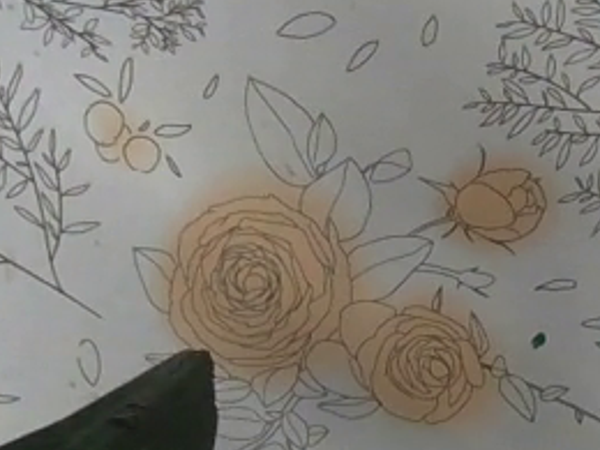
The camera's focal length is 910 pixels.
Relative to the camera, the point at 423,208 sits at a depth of 19.5 cm.
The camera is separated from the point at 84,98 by 20.9 cm.
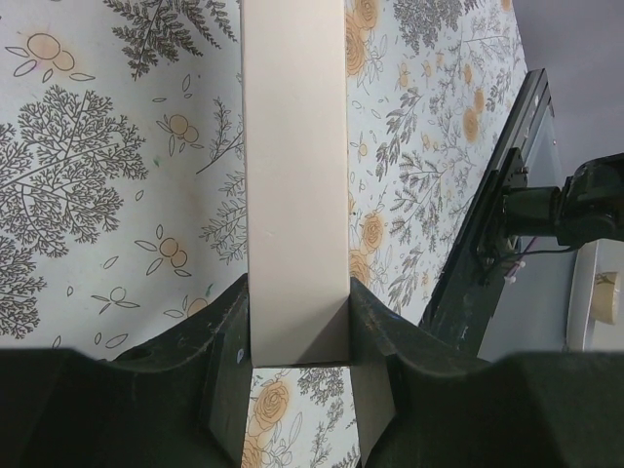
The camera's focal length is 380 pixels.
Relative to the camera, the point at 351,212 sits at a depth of 28.4 cm.
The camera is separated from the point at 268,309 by 11.9 cm.
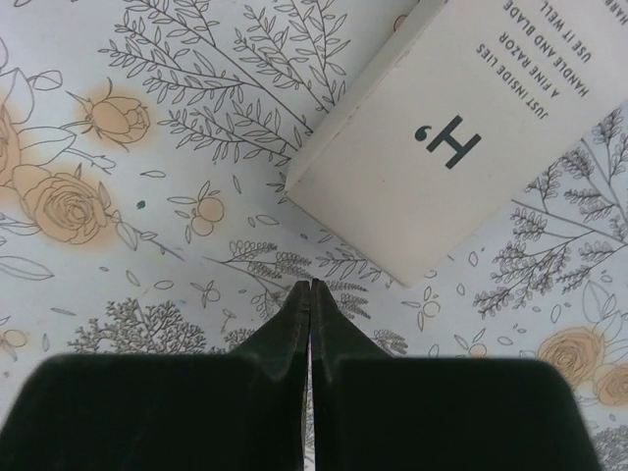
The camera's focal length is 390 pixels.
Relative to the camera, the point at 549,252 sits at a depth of 17.4 cm.
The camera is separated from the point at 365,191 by 11.8 cm.
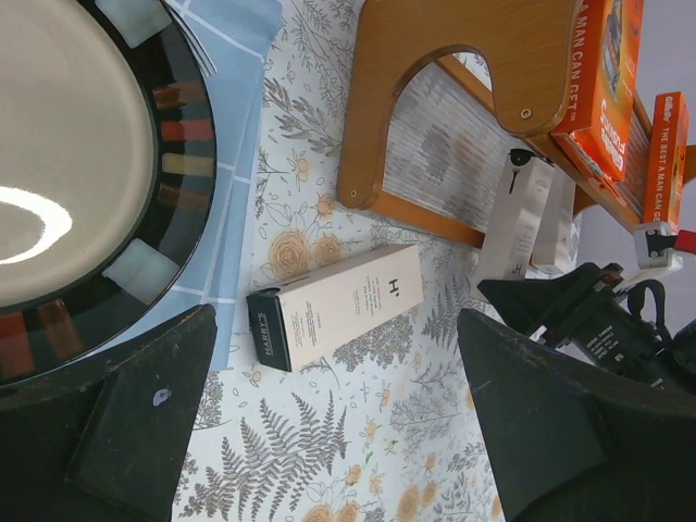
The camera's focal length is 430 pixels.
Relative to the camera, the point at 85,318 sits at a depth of 20.7 cm.
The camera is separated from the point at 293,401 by 33.8 cm.
